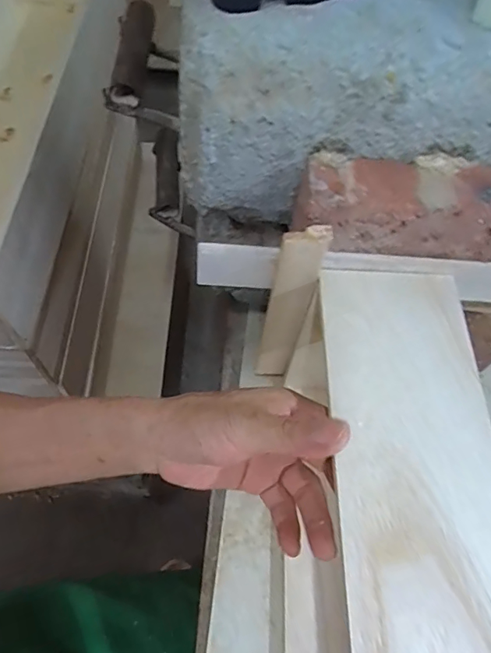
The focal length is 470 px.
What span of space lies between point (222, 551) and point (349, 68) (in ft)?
1.130

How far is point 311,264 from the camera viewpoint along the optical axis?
29.3cm

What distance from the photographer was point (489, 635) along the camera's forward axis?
0.213 m

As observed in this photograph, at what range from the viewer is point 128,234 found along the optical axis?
787 millimetres

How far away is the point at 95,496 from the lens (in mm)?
992

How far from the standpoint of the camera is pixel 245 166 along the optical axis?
0.985ft

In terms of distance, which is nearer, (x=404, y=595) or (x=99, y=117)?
(x=404, y=595)

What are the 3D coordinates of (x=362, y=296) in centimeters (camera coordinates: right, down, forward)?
(7.4, -1.8, 30.5)

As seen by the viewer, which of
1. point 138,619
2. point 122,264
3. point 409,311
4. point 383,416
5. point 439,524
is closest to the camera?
point 439,524

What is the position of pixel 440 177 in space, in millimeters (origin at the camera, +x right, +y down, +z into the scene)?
(116, -88, 289)

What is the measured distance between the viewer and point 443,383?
0.909ft

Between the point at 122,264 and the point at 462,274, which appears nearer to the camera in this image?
the point at 462,274

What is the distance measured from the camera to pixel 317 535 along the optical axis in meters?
0.256

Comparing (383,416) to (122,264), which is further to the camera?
(122,264)

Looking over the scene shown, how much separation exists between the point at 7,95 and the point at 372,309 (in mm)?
547

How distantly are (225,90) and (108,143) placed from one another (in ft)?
1.468

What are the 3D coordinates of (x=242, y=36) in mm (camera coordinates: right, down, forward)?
(-2, -153, 255)

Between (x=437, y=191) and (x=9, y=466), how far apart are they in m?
0.316

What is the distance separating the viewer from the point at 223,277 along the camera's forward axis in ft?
1.051

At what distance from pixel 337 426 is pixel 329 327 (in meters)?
0.080

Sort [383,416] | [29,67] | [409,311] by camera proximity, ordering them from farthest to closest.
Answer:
[29,67] → [409,311] → [383,416]

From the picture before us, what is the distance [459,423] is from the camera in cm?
26.4

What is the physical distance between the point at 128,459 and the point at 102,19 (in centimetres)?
64.2
